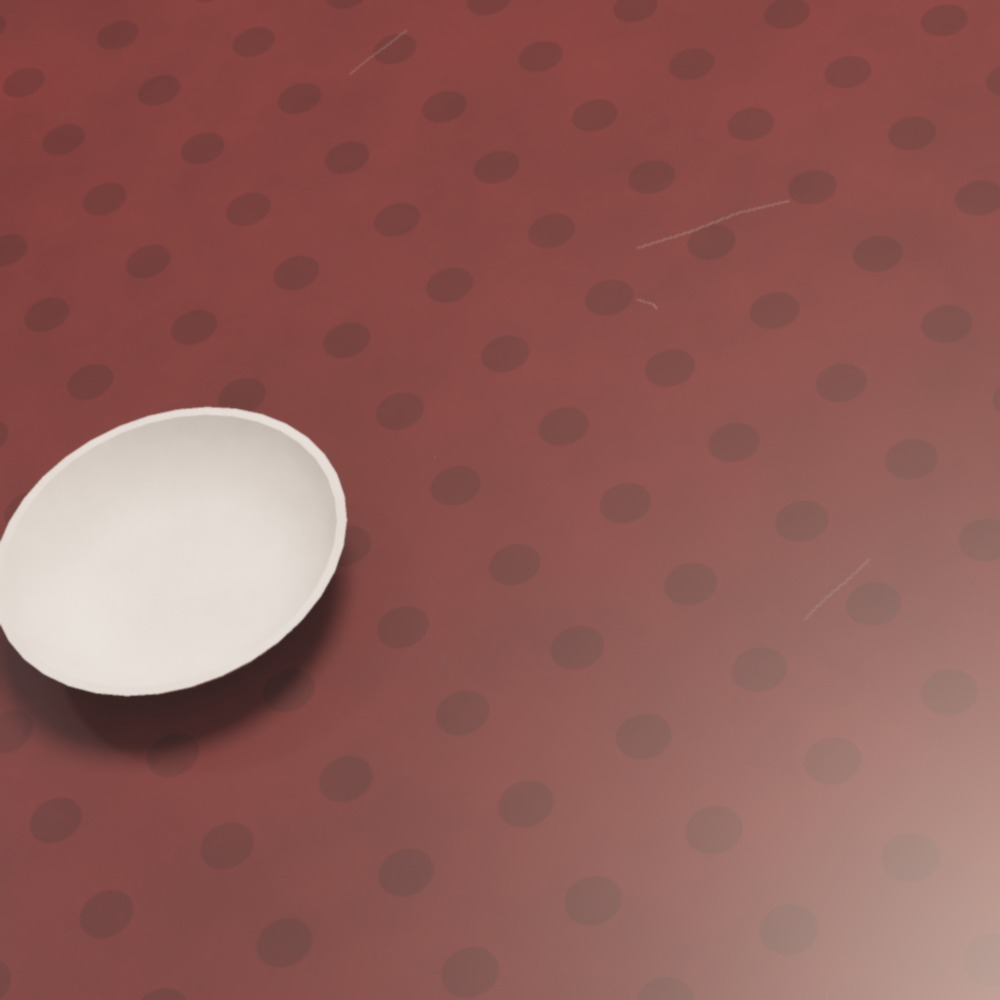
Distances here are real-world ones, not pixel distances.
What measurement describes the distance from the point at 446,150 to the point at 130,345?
0.435 ft

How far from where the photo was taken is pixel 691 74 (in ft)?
3.405

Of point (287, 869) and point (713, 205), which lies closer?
point (287, 869)

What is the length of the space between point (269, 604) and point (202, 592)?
0.024m

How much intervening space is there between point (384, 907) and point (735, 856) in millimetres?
102

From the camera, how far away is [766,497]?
2.980ft

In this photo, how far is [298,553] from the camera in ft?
3.028

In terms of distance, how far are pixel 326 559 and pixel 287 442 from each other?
2.01 inches

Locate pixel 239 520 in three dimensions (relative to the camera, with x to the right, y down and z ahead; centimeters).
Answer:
(-8.3, 0.7, 94.0)

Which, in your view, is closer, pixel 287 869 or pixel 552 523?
pixel 287 869

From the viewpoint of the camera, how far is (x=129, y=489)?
0.952 metres

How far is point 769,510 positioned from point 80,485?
8.79 inches

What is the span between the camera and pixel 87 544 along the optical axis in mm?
944

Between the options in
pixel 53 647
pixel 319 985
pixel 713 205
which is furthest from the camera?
pixel 713 205

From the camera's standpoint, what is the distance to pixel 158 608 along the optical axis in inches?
36.35

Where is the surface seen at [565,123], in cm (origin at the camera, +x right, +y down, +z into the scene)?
(2.3, -13.3, 103.5)

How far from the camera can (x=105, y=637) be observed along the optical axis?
3.017 feet

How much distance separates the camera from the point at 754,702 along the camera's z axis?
2.821 feet

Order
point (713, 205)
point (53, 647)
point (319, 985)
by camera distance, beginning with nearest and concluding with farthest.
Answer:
1. point (319, 985)
2. point (53, 647)
3. point (713, 205)

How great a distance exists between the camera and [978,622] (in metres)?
0.862

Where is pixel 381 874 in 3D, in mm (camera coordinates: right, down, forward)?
(-34, 108, 847)

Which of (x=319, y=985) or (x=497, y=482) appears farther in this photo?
(x=497, y=482)
